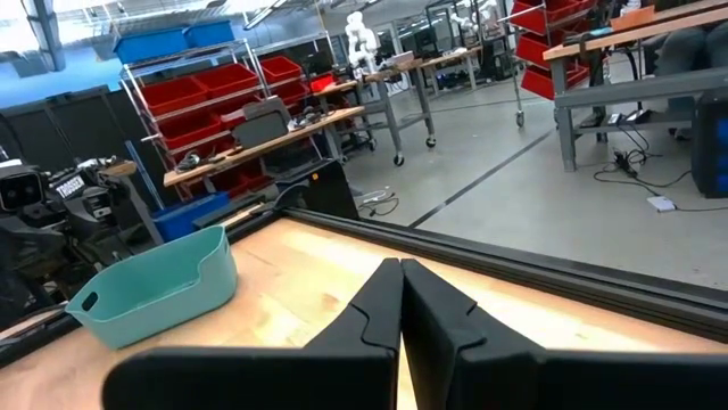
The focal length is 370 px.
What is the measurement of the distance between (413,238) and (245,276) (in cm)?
27.7

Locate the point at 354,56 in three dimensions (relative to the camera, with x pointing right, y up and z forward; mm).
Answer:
(-131, 1572, 3813)

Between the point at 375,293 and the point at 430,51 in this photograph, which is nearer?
the point at 375,293

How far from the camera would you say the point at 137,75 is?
3472mm

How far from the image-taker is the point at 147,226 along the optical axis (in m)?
2.60

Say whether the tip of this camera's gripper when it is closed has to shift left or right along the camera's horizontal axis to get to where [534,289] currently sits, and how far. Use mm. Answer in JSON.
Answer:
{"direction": "right", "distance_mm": 151}

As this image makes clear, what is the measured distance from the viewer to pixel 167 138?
11.038 ft

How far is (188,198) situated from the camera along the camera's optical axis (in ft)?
10.88

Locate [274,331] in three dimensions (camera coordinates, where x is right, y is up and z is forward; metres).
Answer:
(-0.105, -0.142, 0.420)

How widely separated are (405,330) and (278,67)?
495.3 cm

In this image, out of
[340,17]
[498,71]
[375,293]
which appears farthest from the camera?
[498,71]

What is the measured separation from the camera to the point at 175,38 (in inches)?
137.91

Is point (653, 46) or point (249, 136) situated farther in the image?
point (249, 136)

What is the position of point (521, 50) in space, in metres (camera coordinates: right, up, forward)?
(1.582, 1.609, 3.745)

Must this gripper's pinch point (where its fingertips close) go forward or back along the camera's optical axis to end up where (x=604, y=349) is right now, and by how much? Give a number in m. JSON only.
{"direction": "forward", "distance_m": 0.162}

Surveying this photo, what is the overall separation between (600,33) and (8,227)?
9.346 ft

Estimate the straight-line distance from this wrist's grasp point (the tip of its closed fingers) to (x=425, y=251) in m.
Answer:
0.37

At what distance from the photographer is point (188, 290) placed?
479 millimetres

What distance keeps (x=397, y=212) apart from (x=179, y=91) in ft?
7.68

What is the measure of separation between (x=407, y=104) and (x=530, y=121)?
200.8cm

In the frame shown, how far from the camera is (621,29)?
215.3 cm

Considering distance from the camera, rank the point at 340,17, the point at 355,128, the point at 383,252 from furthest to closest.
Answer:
the point at 340,17
the point at 355,128
the point at 383,252

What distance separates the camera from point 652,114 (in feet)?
8.18

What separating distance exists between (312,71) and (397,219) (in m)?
3.04

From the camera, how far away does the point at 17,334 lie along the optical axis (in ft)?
1.95

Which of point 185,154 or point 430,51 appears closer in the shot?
point 185,154

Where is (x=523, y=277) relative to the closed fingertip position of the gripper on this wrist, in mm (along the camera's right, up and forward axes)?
(145, -50, 255)
